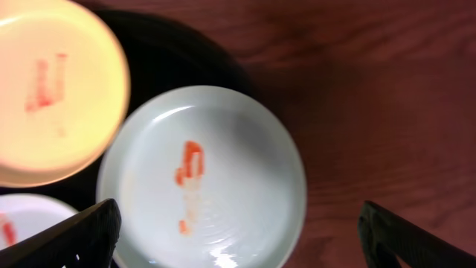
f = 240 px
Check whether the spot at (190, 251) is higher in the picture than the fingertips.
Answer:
No.
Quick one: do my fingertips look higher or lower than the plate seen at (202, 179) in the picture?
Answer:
Lower.
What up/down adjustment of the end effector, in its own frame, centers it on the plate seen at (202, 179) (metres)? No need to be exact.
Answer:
0.06 m down.
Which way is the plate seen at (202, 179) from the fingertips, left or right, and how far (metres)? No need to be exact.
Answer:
0.03 m left.
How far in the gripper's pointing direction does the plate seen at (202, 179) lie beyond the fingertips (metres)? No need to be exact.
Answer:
0.12 m.
